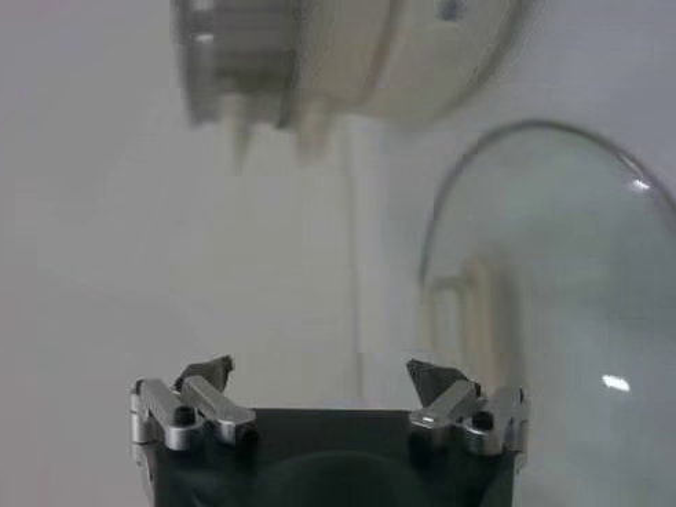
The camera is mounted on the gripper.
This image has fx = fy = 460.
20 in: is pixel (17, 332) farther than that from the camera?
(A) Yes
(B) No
A
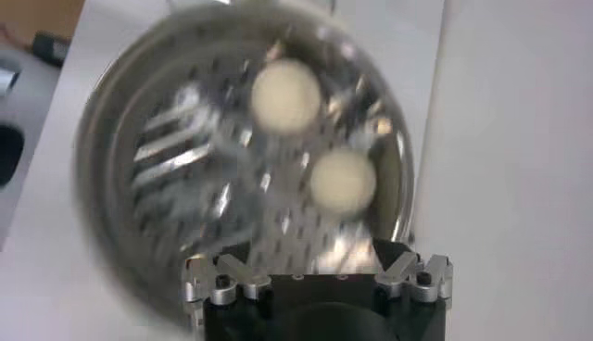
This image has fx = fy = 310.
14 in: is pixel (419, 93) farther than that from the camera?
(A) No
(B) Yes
B
